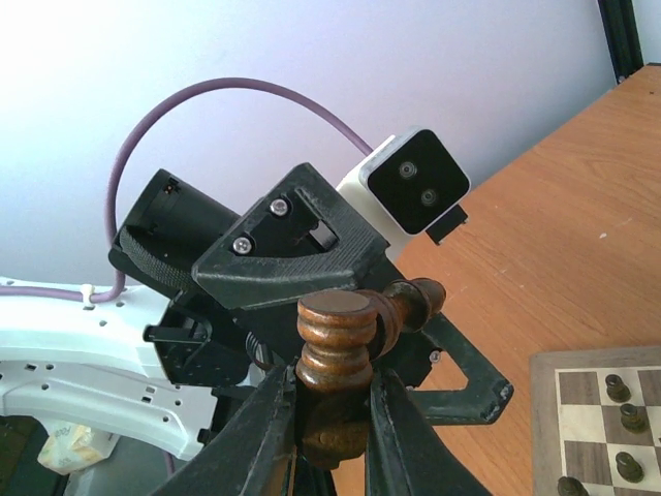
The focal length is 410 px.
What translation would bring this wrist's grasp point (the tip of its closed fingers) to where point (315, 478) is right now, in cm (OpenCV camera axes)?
(-1.8, 23.5, 36.5)

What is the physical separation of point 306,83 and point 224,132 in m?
0.139

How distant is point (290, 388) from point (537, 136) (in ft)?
2.564

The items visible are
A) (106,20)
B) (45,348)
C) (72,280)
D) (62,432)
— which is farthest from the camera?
(62,432)

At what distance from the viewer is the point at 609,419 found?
1.061 ft

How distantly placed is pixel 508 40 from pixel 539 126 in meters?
0.167

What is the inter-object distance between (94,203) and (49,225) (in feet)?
0.245

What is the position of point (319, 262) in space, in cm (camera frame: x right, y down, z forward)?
(-0.3, 0.5, 12.5)

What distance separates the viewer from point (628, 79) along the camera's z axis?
63.1 cm

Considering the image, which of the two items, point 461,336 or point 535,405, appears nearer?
point 461,336

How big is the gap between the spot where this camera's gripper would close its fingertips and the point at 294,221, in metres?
0.080

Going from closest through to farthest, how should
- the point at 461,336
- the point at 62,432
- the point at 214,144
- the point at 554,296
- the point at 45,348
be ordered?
the point at 461,336 → the point at 45,348 → the point at 554,296 → the point at 214,144 → the point at 62,432

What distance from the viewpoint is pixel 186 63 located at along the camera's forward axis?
533 mm

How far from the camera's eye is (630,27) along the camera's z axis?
0.634 meters

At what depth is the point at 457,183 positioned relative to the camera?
201 mm

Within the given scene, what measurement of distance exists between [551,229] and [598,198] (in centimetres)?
6.8

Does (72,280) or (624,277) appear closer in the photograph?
(624,277)

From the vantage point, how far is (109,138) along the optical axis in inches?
21.74

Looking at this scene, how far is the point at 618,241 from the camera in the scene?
453 mm

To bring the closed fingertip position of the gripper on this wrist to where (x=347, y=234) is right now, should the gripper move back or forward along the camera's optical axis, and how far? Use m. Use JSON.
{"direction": "forward", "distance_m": 0.032}

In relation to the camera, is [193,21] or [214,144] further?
[214,144]

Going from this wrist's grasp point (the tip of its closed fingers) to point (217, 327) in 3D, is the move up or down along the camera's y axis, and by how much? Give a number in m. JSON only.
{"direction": "down", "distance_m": 0.021}

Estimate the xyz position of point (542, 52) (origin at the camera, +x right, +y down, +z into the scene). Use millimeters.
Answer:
(346, -315, 651)

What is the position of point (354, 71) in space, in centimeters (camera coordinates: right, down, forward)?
(3.7, -25.7, 59.5)

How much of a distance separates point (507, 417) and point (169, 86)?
56.6cm

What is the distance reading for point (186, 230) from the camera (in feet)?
0.763

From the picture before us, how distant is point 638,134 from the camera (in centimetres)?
54.2
